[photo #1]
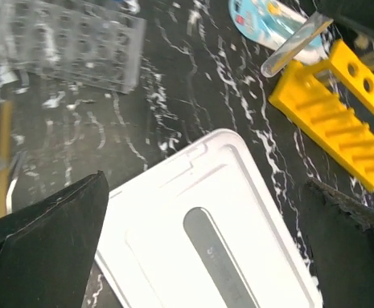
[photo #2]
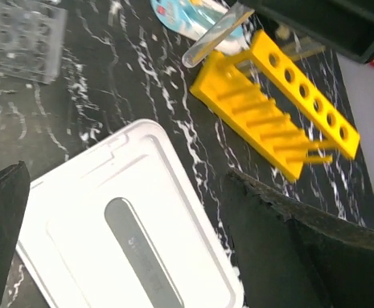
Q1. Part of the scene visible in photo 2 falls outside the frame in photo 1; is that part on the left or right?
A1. right

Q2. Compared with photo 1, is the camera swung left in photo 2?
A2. no

